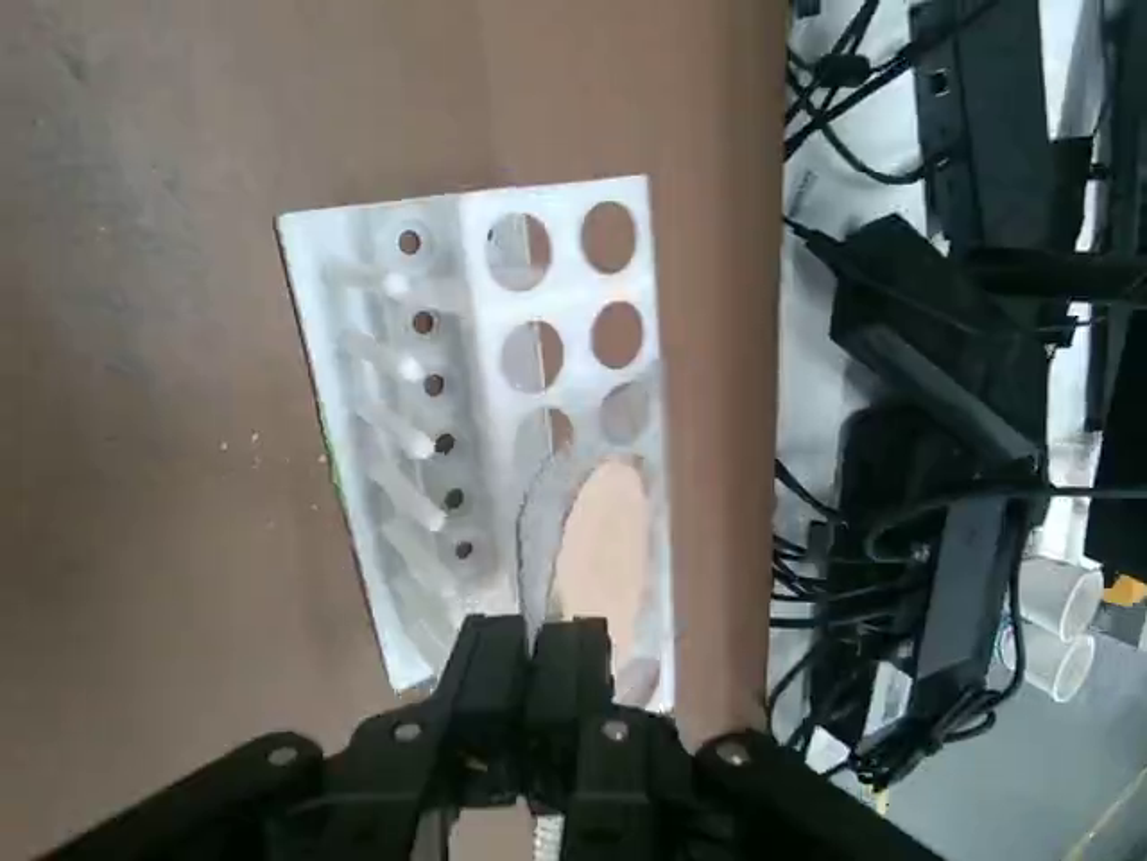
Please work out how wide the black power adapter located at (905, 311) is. Approximately 82 mm
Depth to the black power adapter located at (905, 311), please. Approximately 404 mm
